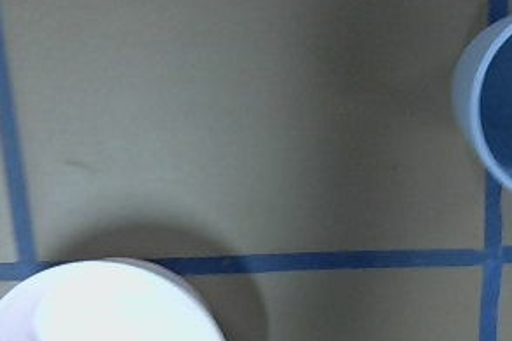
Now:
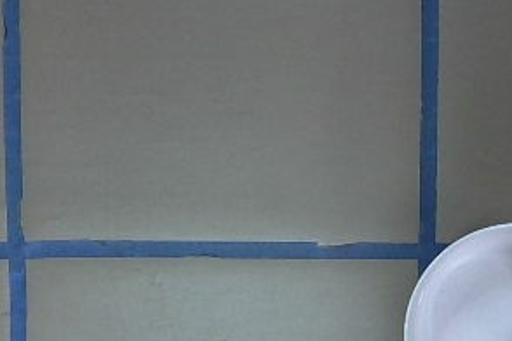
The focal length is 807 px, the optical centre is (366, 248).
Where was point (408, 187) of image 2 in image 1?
out of view
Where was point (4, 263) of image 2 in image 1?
out of view
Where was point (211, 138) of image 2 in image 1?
out of view
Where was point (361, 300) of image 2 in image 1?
out of view
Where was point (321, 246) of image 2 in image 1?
out of view
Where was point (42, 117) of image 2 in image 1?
out of view
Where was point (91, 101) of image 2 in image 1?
out of view
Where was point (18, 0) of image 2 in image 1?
out of view
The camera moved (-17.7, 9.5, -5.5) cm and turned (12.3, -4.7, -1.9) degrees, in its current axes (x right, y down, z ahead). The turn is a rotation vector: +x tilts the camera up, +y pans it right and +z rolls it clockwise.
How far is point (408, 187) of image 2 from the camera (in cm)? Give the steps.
Match in image 1: out of view, so can't triangulate
Estimated depth ≈ 46.8 cm
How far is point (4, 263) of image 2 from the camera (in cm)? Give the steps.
Match in image 1: out of view, so can't triangulate
Estimated depth ≈ 47.5 cm
